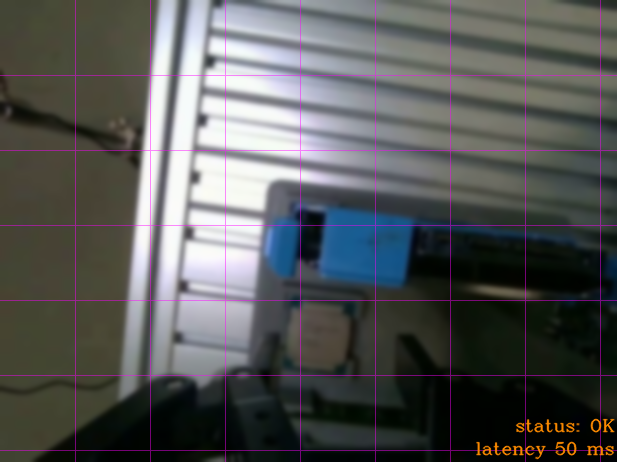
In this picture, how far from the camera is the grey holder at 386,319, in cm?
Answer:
About 26.8 centimeters from the camera.
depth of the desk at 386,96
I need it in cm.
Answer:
That's 25.8 centimeters.
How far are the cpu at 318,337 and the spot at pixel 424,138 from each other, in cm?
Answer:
Roughly 15.5 centimeters.
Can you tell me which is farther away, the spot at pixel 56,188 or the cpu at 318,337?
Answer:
My answer is the spot at pixel 56,188.
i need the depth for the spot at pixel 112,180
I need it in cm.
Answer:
106.0 centimeters.
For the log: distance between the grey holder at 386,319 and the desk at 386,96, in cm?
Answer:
Roughly 15.4 centimeters.
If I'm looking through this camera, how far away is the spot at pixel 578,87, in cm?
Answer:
Close to 25.8 centimeters.
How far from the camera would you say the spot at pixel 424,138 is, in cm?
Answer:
26.2 centimeters, roughly.
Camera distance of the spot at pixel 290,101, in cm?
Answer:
Roughly 25.9 centimeters.
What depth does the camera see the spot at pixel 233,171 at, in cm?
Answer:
Close to 26.3 centimeters.
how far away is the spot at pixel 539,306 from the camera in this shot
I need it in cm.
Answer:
It's about 24.9 centimeters away.
